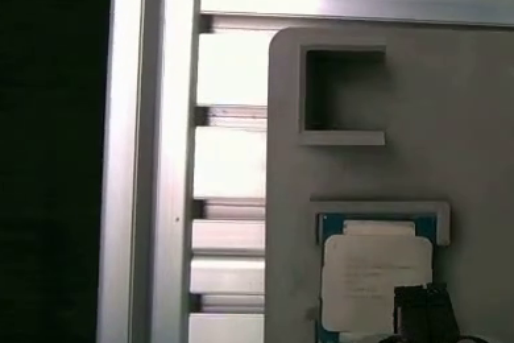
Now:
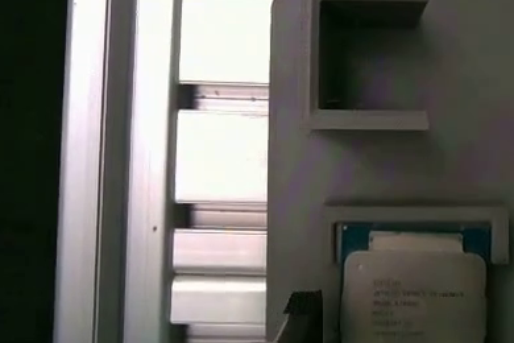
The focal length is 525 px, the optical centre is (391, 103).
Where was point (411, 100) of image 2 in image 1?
[377, 120]
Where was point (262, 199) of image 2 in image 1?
[262, 196]
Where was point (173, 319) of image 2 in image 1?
[192, 291]
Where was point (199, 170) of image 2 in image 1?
[212, 174]
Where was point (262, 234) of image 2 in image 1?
[261, 223]
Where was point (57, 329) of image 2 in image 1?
[101, 298]
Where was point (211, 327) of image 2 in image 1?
[221, 297]
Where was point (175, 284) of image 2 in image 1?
[194, 263]
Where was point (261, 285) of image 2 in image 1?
[261, 263]
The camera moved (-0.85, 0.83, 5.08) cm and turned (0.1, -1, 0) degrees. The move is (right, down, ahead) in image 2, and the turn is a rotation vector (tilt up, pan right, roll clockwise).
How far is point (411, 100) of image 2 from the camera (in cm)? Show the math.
Match in image 1: (377, 120)
Lens distortion: small
Corrected for the turn = (377, 120) rotated by (-0.1, 1, 0) degrees = (386, 121)
Parallax in x = 386 - 411 = -25 px
Pixels from centre = 386 - 391 = -5 px
Depth = (focal length · move right - pixels from centre · move ahead) / parallax = (525 · (-0.85) - (-5) · 5.08) / (-25) = (-446.25 - (-25.4)) / (-25) = -420.85 / (-25) = 16.8 cm
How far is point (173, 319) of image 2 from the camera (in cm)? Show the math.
Match in image 1: (192, 291)
Lens distortion: small
Corrected for the turn = (192, 291) rotated by (-0.1, 1, 0) degrees = (202, 291)
Parallax in x = 202 - 173 = 29 px
Pixels from centre = 202 - 391 = -189 px
Depth = (focal length · move right - pixels from centre · move ahead) / parallax = (525 · (-0.85) - (-189) · 5.08) / 29 = (-446.25 - (-960.12)) / 29 = 513.87 / 29 = 17.7 cm
